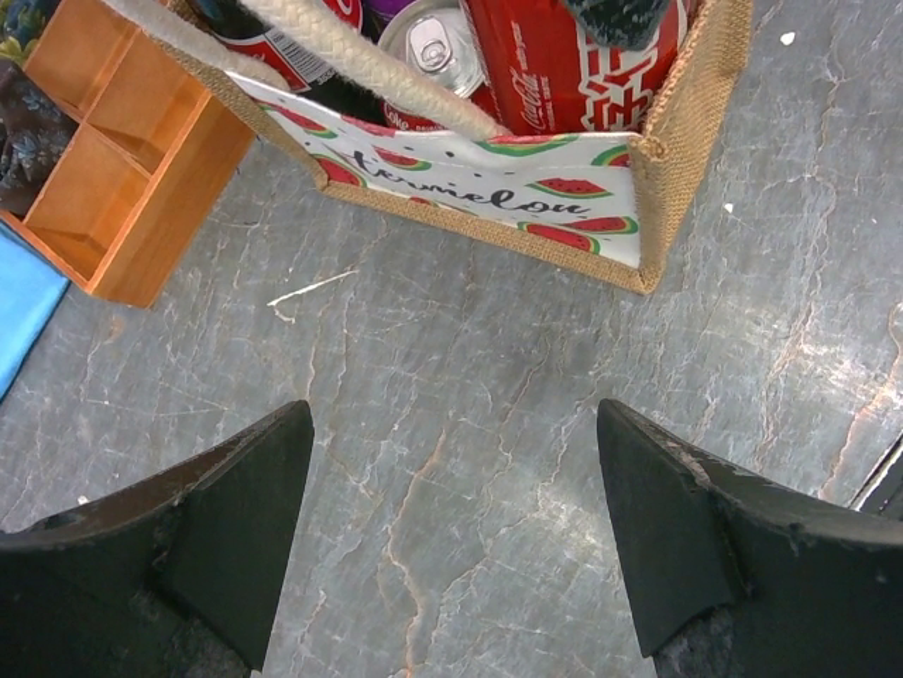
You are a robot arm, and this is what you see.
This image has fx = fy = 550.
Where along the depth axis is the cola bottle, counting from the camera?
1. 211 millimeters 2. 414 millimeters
1
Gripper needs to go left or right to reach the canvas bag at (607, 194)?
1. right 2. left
1
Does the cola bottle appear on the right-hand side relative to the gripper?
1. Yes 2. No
2
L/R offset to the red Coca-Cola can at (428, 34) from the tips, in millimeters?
Left: 9 millimeters
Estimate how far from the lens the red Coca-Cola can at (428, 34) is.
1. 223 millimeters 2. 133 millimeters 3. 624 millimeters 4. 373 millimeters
1
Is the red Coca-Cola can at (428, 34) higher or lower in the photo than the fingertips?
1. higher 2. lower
1
